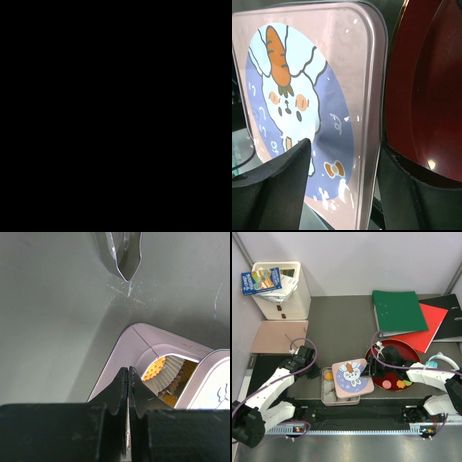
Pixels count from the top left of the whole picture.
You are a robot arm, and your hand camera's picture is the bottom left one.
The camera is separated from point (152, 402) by 80 mm.
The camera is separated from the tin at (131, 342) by 172 mm.
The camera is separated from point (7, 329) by 153 mm.
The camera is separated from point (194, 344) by 201 mm.
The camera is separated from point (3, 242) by 124 mm.
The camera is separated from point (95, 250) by 142 mm.
